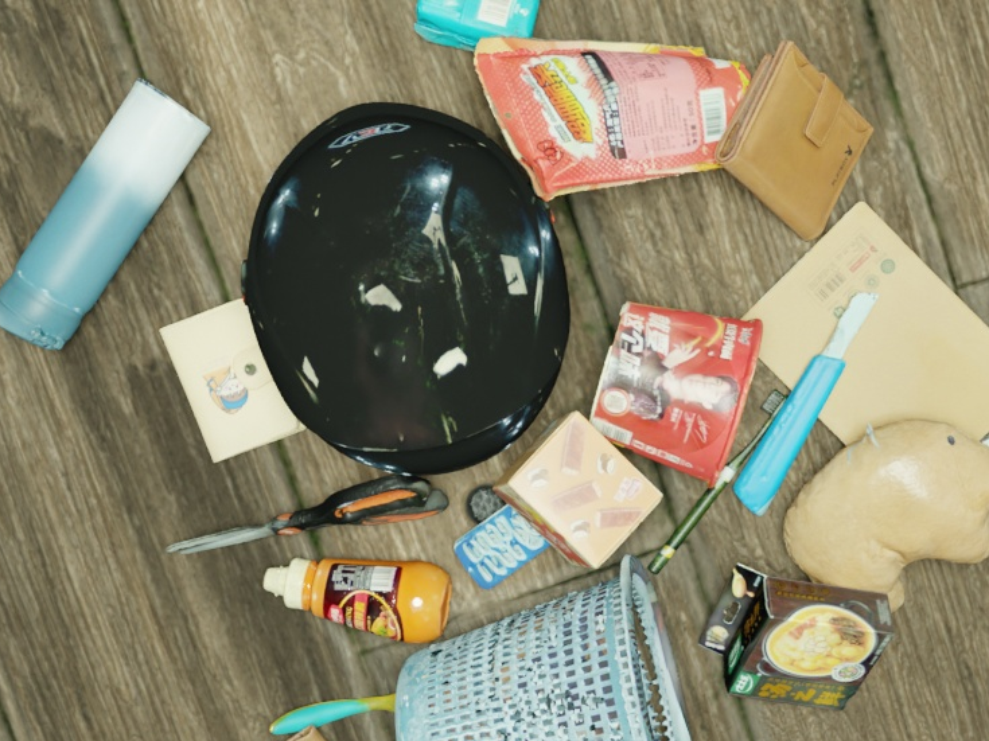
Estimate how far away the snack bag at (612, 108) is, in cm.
92.4
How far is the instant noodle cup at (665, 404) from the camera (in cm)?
96.2
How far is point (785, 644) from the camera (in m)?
0.968
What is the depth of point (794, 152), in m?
0.951
